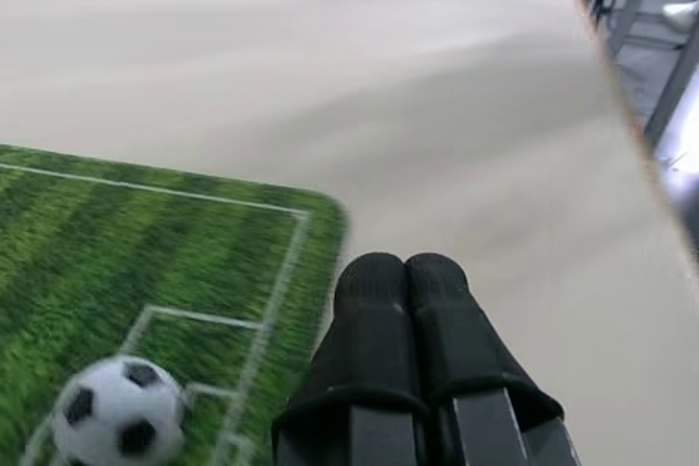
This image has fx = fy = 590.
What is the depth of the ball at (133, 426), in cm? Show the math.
Physical span ≈ 2.5 cm
Edge pixels: (66, 386), (177, 453)
Apparent span = sqrt((177 - 66)^2 + (453 - 386)^2) = 130 px
Depth = focal length * physical span / apparent span = 590 * 2.5 / 130 = 11.3 cm
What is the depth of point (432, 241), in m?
0.186
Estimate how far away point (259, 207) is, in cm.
19.4
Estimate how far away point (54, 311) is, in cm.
15.3
